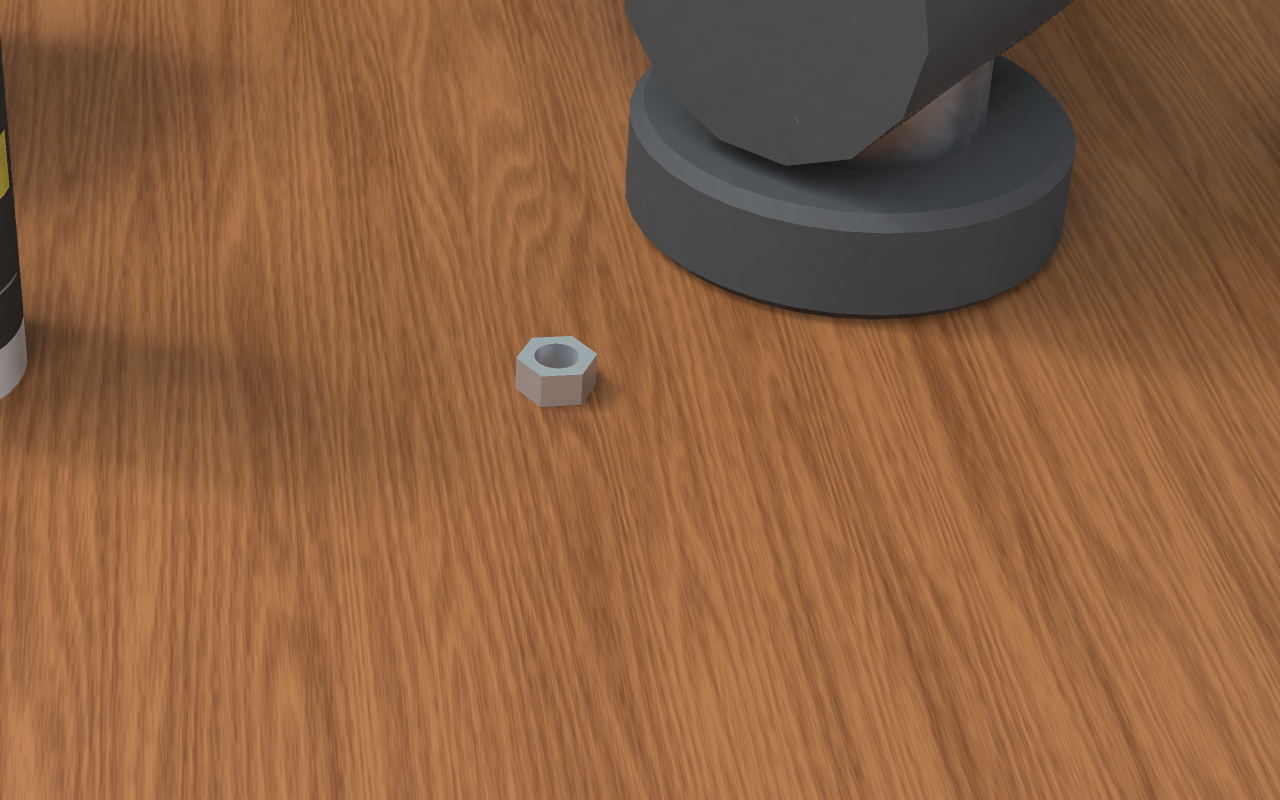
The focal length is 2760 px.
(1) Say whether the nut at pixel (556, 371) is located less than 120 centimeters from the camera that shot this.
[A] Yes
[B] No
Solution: A
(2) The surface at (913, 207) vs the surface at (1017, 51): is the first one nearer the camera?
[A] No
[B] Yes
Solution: B
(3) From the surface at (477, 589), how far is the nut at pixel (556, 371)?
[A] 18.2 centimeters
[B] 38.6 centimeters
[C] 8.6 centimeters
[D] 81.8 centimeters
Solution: C
